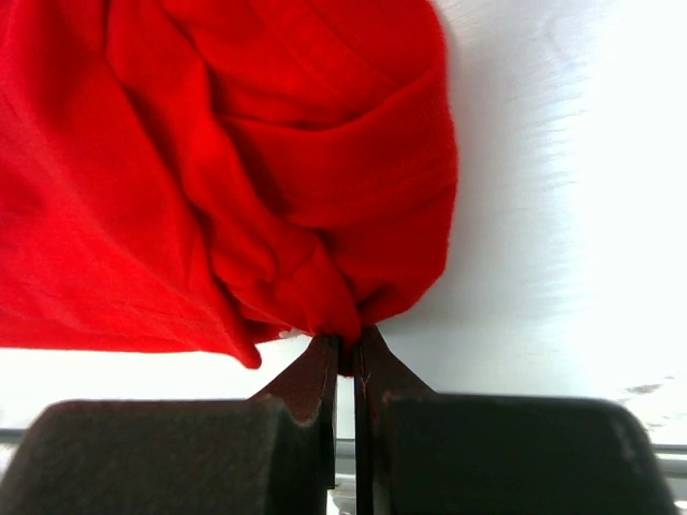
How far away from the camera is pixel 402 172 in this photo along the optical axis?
0.100 meters

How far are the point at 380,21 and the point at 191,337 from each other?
0.119 meters

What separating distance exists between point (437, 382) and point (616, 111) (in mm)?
108

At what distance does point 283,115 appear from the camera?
0.099 meters

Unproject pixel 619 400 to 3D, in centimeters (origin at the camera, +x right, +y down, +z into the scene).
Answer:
(8.9, 4.8, 13.9)

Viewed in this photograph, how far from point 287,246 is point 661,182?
0.090 meters

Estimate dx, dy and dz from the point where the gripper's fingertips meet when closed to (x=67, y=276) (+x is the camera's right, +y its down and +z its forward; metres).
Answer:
(-0.104, -0.016, 0.006)

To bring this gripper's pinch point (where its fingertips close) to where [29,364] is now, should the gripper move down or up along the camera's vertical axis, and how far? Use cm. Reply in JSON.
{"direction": "down", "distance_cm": 4.6}

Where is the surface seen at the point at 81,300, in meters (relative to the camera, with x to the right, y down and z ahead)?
(-0.104, 0.017, 0.160)

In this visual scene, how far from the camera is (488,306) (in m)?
0.130

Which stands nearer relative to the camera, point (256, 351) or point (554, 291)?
point (554, 291)

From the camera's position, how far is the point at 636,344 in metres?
0.124

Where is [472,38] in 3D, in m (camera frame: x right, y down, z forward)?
(0.025, -0.046, 0.088)

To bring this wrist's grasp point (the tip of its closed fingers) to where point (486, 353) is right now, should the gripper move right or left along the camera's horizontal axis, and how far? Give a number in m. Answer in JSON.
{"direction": "right", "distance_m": 0.047}

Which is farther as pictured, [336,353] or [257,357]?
[257,357]

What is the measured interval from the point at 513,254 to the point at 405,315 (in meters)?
0.042

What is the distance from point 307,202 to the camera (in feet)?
0.350

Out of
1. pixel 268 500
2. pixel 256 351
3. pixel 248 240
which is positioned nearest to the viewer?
pixel 268 500

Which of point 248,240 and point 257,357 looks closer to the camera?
point 248,240

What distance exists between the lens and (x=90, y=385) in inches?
10.03

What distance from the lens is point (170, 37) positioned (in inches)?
3.76

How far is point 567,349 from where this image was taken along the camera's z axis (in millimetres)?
132

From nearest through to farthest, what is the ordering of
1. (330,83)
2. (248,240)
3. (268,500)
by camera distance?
(268,500)
(330,83)
(248,240)

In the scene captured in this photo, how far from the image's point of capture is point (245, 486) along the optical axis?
30 millimetres

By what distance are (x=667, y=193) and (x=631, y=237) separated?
0.043 feet

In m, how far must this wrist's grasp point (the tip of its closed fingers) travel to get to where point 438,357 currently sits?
0.035
